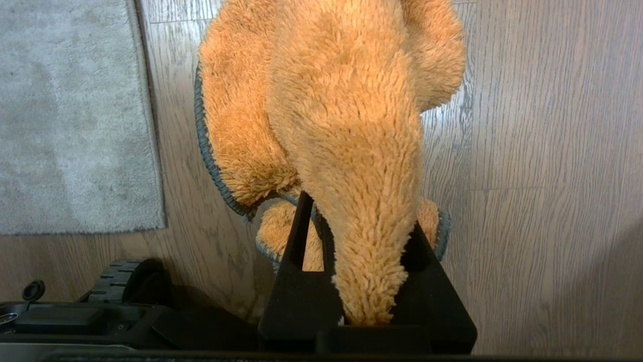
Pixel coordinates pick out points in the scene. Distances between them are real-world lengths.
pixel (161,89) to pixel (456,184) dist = 52 cm
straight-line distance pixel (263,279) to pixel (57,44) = 51 cm
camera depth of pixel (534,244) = 56 cm
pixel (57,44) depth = 51 cm
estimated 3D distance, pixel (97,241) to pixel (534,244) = 80 cm
